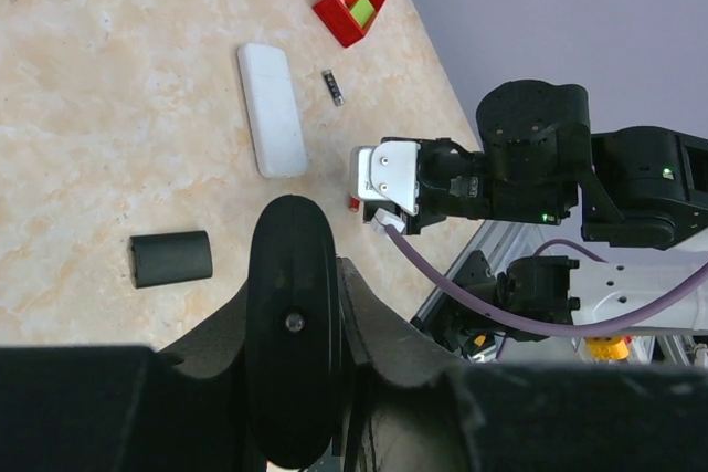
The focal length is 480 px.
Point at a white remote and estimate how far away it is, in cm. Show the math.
Pixel: (277, 145)
Edges: (259, 45), (285, 177)
Apparent span = sqrt((285 - 259)^2 + (177 - 45)^2) = 135 px
Real span ≈ 13.3 cm
Depth = focal length * real span / apparent span = 480 * 13.3 / 135 = 47.3 cm
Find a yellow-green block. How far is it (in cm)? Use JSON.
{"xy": [362, 8], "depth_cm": 59.1}
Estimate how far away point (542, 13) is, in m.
0.678
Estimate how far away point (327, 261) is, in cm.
7.4
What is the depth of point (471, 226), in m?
0.698
